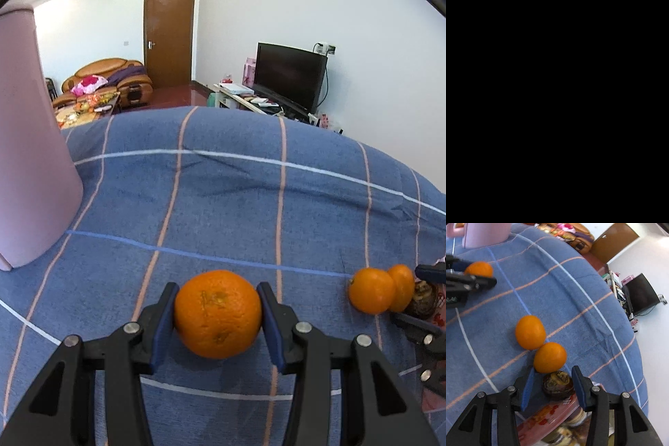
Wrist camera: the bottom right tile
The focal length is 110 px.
(1) How far does the camera sit from the brown fruit near (558, 385) (inches)? Leave out the unit.
Solution: 3.9
(2) Is the point at (559, 418) further back in the scene than the point at (518, 297)?
Solution: No
(3) How much distance separates the camera from the point at (636, 376) (inches)? Leave out the unit.
Solution: 5.7
(4) In this image, is the point at (504, 273) over 3 in away from the camera?
Solution: Yes
